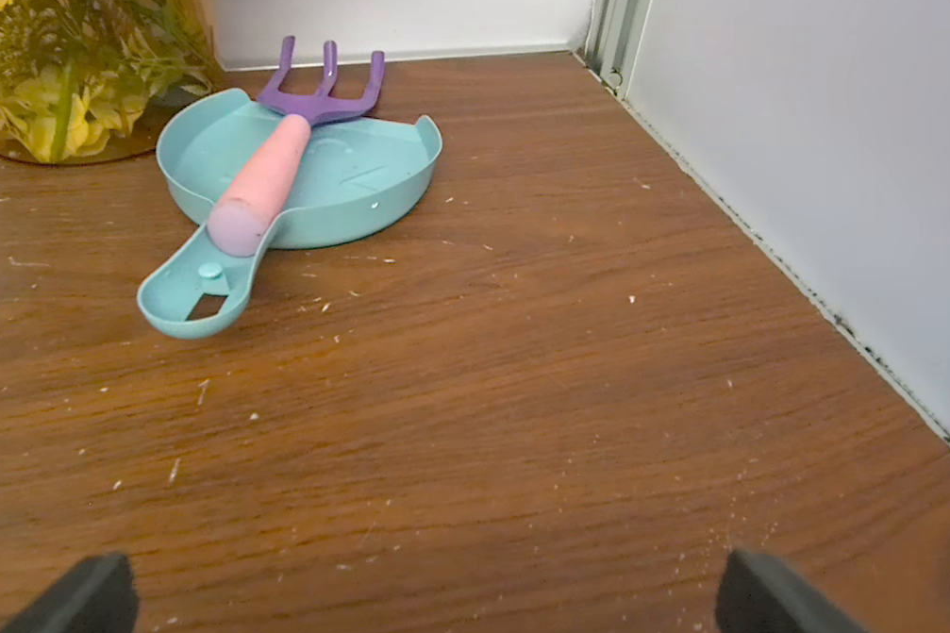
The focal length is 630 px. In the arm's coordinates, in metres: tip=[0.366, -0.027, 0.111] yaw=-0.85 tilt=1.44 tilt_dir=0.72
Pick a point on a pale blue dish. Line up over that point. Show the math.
Pale blue dish: at (370, 160)
Where the gripper would land: below the image
Gap right in the image ≈ -0.022 m
Gap up in the image ≈ 0.287 m
Image right, in the arm's axes = (cos(yaw), sin(yaw)) = (cos(-0.85), sin(-0.85)) = (0.660, -0.751)
Image up, in the arm's axes = (-sin(yaw), cos(yaw)) = (0.751, 0.660)
Move = gap right · image right + gap up · image up = -0.022 · (0.660, -0.751) + 0.287 · (0.751, 0.660) = (0.201, 0.206) m
New position = tip + move = (0.366, -0.027) + (0.201, 0.206) = (0.567, 0.179) m
Length of the move = √(0.201² + 0.206²) = 0.288 m
Lined up already (within 0.02 m)? 0.288 ≥ 0.02, so no
